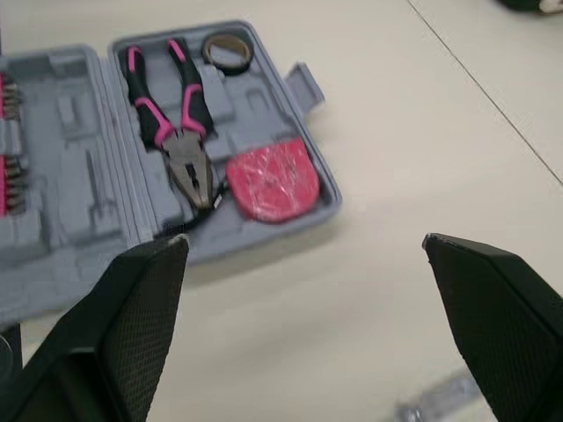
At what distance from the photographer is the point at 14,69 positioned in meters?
0.252

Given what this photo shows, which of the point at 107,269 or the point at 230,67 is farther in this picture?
the point at 230,67

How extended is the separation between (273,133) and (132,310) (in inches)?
8.17

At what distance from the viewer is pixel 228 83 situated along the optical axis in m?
0.277

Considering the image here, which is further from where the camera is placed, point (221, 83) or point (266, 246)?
point (221, 83)

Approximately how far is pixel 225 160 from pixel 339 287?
0.116m

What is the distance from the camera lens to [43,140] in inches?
9.25

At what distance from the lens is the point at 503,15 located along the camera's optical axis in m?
0.375

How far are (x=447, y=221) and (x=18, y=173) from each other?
29.0cm

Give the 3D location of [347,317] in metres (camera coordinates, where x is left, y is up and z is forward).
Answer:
(-0.040, -0.064, 0.209)

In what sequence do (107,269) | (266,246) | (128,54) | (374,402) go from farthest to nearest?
(128,54)
(266,246)
(374,402)
(107,269)

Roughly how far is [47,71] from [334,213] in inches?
9.62

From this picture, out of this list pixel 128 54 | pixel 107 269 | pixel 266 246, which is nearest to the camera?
pixel 107 269

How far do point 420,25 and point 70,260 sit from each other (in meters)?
0.378

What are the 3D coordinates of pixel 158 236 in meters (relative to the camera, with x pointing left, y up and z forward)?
(0.074, -0.015, 0.207)

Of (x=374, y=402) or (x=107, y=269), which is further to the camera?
(x=374, y=402)

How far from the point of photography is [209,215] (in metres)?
0.222

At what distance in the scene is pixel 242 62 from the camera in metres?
0.280

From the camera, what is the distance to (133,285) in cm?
6.6

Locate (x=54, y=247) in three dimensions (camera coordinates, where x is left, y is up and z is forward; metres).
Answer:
(0.135, -0.021, 0.202)

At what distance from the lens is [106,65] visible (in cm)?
26.3

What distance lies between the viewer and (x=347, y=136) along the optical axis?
0.892ft

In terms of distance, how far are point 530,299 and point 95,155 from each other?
24.7cm
